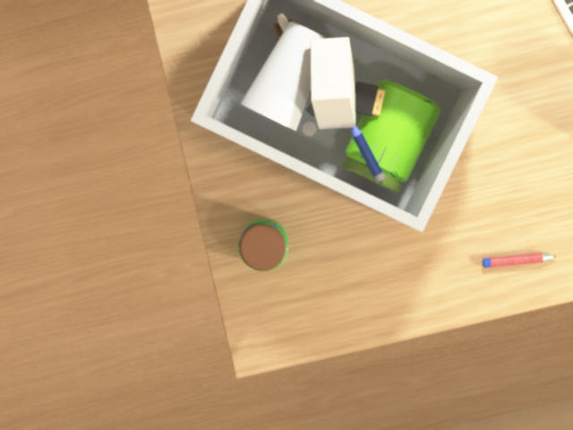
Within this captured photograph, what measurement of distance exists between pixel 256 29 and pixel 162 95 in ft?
3.15

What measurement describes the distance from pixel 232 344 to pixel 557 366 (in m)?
1.14

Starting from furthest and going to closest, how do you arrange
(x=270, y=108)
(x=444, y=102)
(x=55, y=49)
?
(x=55, y=49), (x=444, y=102), (x=270, y=108)

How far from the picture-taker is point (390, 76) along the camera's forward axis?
160.7cm

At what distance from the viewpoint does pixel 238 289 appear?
1624 mm

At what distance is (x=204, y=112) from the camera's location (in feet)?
4.73

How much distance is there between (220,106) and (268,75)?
151mm

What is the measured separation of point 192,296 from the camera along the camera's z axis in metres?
2.56

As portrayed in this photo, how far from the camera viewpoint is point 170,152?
2.55 m

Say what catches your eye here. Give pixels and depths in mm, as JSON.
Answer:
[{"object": "cup", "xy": [285, 78], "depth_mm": 1467}, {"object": "plug", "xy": [368, 98], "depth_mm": 1524}]

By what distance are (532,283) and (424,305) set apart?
0.470 ft

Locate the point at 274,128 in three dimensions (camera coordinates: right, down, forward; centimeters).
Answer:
(-1.6, -11.2, 161.0)

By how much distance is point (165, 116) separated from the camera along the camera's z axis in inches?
100.09

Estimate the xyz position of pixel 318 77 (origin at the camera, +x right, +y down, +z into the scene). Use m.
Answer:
(0.037, -0.159, 1.436)

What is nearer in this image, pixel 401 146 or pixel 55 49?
pixel 401 146

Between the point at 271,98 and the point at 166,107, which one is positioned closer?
the point at 271,98

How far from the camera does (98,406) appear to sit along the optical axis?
257.3 centimetres

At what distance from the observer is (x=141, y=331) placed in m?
2.56
